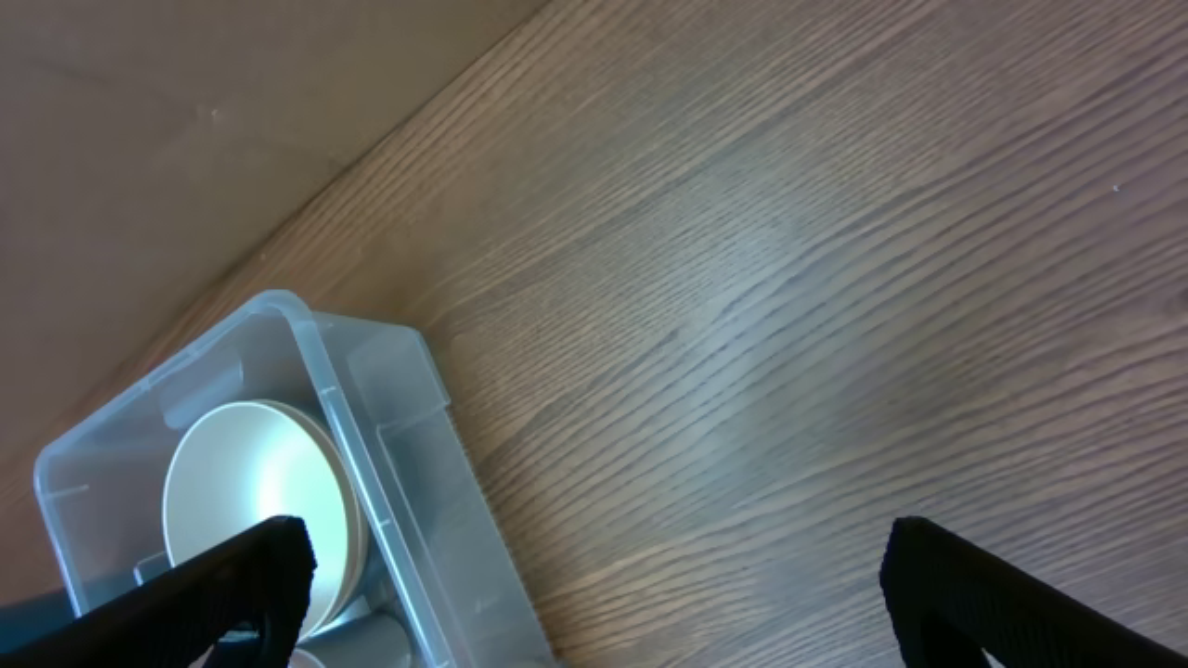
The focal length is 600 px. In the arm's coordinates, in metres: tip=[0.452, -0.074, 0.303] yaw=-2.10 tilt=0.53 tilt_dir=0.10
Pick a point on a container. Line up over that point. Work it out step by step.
Container: pixel (336, 364)
Where the gripper would land: (747, 383)
Error right in the image ≈ -0.220 m
Error up in the image ≈ 0.012 m
Image right, in the arm's axes = (cos(yaw), sin(yaw)) = (cos(-2.10), sin(-2.10)) = (-0.505, -0.863)
Image up, in the arm's axes = (-sin(yaw), cos(yaw)) = (0.863, -0.505)
Move = error right × image right + error up × image up = -0.220 × (-0.505, -0.863) + 0.012 × (0.863, -0.505) = (0.121, 0.184) m
New position = tip + move = (0.452, -0.074) + (0.121, 0.184) = (0.573, 0.110) m
Distance to move = √(0.121² + 0.184²) = 0.220 m
Lined up already (within 0.02 m)? 0.220 ≥ 0.02, so no
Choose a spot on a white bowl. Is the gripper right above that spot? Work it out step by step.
White bowl: pixel (253, 472)
Where the gripper would land: (747, 383)
Error right in the image ≈ -0.350 m
Error up in the image ≈ -0.076 m
Image right, in the arm's axes = (cos(yaw), sin(yaw)) = (cos(-2.10), sin(-2.10)) = (-0.505, -0.863)
Image up, in the arm's axes = (-sin(yaw), cos(yaw)) = (0.863, -0.505)
Move = error right × image right + error up × image up = -0.350 × (-0.505, -0.863) + (-0.076) × (0.863, -0.505) = (0.111, 0.340) m
New position = tip + move = (0.452, -0.074) + (0.111, 0.340) = (0.563, 0.266) m
Distance to move = √(0.111² + 0.340²) = 0.358 m
Lined up (within 0.02 m)? 0.358 ≥ 0.02, so no
